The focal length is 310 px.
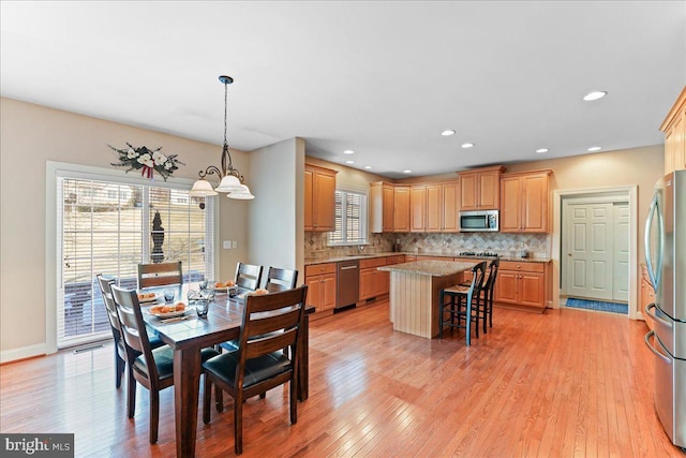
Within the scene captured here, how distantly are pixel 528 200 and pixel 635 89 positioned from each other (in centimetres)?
272

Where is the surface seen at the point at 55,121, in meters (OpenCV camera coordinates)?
(-3.08, -1.15, 3.34)

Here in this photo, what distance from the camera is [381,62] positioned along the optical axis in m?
2.39

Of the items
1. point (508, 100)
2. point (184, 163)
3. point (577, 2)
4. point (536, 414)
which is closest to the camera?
point (577, 2)

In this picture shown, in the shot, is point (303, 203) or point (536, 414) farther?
point (303, 203)

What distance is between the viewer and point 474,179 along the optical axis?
586 cm

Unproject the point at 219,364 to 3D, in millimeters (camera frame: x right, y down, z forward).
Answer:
(-832, 907, 2100)

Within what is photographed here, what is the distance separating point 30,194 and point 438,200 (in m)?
6.13

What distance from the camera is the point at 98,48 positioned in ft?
7.29

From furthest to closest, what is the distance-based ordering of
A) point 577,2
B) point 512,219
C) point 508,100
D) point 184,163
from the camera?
1. point 512,219
2. point 184,163
3. point 508,100
4. point 577,2

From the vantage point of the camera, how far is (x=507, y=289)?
5.35m

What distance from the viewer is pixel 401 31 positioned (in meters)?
2.01

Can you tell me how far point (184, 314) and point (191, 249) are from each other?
8.12 ft

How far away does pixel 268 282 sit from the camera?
3.21m

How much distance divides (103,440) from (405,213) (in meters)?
5.92

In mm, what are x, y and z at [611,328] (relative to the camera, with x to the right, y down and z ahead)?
(3698, 1373, 4305)

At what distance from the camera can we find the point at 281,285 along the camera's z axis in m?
3.21

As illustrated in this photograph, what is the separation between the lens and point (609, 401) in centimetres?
248

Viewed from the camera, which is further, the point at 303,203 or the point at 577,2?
the point at 303,203

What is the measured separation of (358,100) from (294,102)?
64 cm

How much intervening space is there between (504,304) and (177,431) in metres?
5.33

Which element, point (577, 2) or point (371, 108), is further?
point (371, 108)

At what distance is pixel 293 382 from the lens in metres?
2.19
